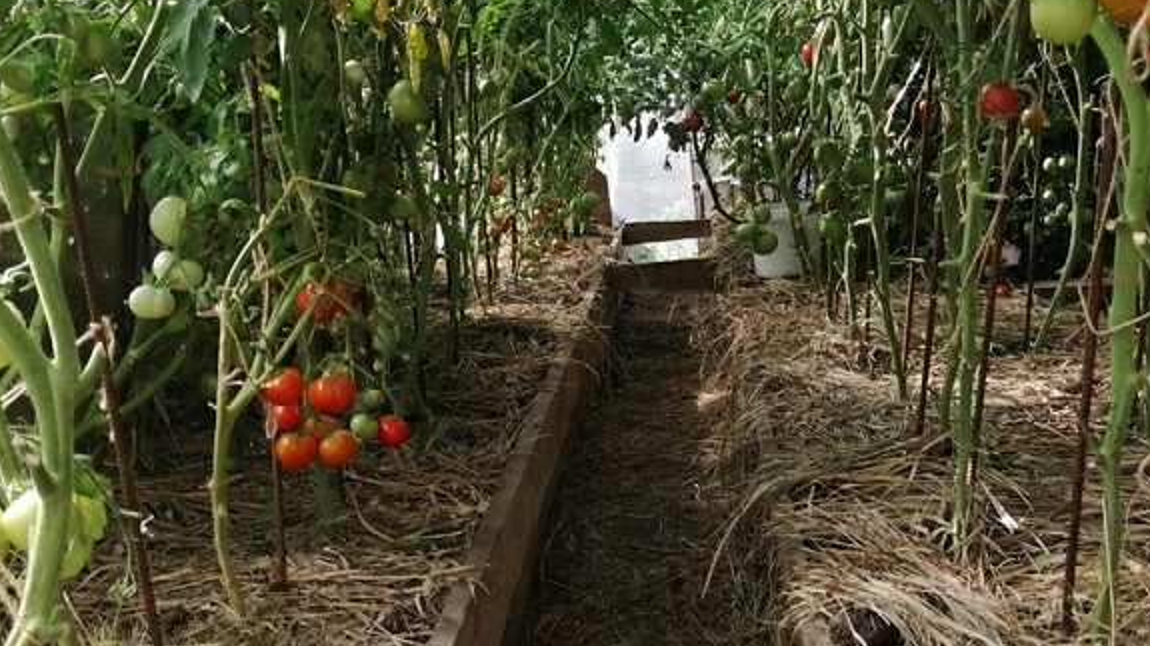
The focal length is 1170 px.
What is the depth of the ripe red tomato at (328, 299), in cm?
197.5
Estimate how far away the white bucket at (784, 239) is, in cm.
530.5
